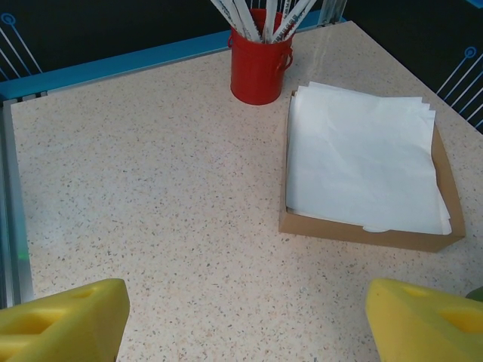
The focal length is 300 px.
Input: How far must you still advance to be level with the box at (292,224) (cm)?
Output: 23.4 centimeters.
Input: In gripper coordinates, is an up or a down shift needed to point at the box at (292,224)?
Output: Down.
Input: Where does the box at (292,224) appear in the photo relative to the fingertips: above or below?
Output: Above.
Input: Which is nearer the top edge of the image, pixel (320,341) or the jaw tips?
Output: The jaw tips.
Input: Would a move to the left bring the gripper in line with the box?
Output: No.
